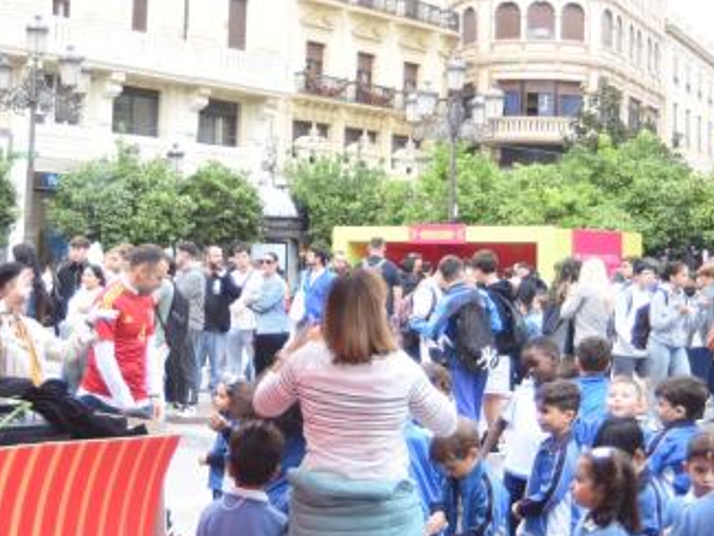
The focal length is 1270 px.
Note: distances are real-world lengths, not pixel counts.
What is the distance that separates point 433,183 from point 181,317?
65.0 feet

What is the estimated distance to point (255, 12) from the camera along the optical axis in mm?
39321

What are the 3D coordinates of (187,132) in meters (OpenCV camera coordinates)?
(-4.91, -3.91, 36.49)

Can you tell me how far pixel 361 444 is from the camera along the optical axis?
13.8ft

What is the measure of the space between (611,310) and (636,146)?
24.0 metres

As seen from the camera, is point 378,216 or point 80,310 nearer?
point 80,310

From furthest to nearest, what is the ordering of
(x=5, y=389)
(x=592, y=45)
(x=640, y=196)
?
(x=592, y=45), (x=640, y=196), (x=5, y=389)

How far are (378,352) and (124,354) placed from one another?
3918 mm

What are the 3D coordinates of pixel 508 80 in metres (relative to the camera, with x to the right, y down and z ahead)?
(7.37, -9.18, 62.19)

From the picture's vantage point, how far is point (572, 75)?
61657mm

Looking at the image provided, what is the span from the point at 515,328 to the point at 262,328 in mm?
3834

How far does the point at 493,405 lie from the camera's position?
11005 millimetres

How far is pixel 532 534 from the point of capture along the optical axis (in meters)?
5.64

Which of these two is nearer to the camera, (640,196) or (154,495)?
(154,495)

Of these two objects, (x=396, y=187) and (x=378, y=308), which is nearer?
(x=378, y=308)

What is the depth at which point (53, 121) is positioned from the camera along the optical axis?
107 ft

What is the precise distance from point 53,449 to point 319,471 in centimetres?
89

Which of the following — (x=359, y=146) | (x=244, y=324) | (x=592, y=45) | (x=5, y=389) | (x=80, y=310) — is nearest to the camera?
(x=5, y=389)

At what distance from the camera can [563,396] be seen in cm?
550

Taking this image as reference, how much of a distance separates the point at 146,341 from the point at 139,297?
0.30 metres

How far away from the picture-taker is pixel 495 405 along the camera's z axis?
36.0 ft

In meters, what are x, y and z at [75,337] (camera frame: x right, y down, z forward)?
(-1.94, 0.48, 8.72)

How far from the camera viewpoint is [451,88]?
887 inches
